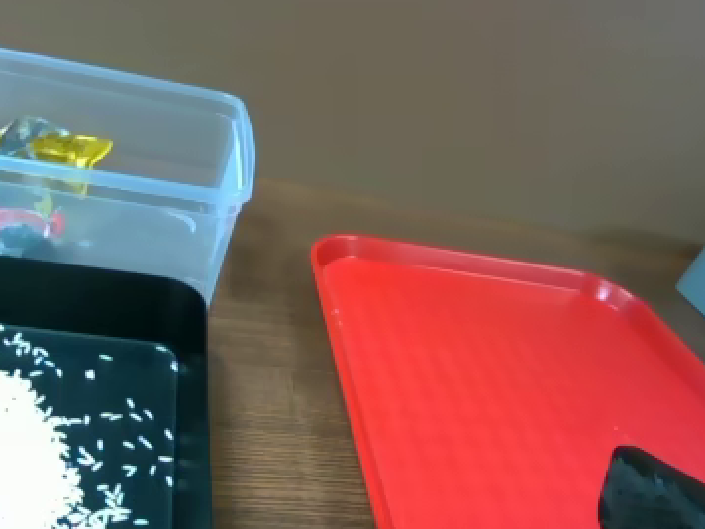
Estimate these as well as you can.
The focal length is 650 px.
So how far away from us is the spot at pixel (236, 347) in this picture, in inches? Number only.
15.6
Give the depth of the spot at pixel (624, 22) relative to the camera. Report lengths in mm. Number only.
604
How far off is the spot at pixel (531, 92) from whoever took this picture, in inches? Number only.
24.6
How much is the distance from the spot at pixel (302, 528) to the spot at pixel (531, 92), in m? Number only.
0.473
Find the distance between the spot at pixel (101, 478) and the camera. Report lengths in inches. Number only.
11.2
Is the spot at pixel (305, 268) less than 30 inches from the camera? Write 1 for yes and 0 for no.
1
